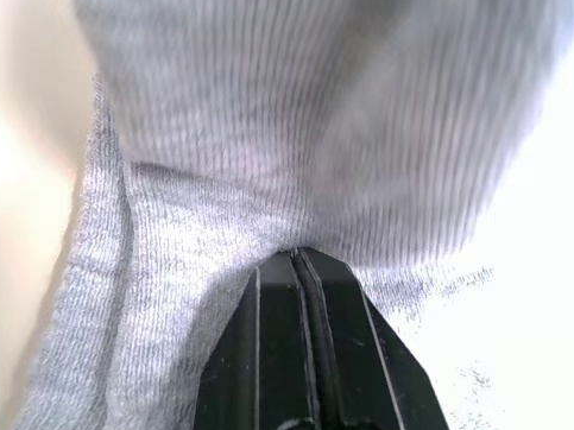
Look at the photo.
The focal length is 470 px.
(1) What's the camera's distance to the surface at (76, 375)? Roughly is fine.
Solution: 8 cm
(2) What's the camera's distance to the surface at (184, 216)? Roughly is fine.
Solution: 9 cm
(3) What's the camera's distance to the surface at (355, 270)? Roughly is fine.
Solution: 9 cm
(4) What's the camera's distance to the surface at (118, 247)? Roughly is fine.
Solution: 9 cm
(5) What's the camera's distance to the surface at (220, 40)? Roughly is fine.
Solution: 7 cm
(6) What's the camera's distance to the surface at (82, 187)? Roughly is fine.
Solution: 9 cm
